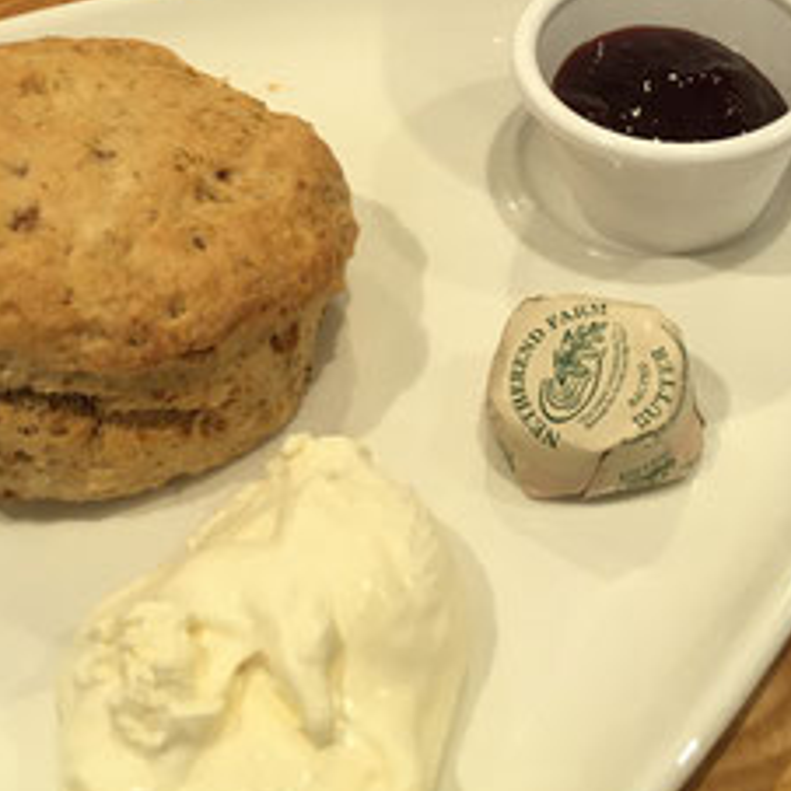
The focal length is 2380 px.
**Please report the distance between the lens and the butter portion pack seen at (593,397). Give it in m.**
0.372 metres.

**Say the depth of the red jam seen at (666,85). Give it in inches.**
16.4 inches.

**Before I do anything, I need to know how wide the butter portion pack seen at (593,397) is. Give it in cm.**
3.4 centimetres.

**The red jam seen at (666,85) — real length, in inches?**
1.6 inches.

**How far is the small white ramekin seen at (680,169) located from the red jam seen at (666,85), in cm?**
2.5 centimetres.

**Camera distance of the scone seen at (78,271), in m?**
0.374 metres.

